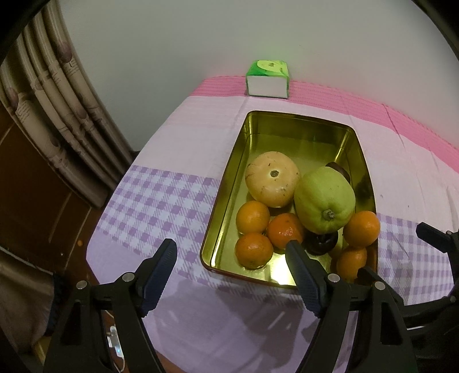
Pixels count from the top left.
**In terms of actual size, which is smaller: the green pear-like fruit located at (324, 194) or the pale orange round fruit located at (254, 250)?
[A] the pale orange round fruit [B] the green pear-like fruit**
[A]

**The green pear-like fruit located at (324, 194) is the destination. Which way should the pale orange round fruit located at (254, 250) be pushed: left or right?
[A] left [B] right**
[B]

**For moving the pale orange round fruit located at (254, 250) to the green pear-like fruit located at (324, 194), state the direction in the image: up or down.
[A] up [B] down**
[A]

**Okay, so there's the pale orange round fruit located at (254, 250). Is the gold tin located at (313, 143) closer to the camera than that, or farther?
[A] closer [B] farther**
[B]

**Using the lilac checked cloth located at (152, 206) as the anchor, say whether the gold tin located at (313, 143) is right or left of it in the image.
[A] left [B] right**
[B]

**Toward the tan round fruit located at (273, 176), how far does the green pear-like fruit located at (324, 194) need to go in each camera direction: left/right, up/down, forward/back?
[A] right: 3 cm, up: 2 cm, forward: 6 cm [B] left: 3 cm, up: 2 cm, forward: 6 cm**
[B]

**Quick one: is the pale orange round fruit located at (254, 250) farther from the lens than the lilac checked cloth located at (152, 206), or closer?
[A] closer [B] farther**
[A]

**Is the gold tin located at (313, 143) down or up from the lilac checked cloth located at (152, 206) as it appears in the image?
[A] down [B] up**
[B]

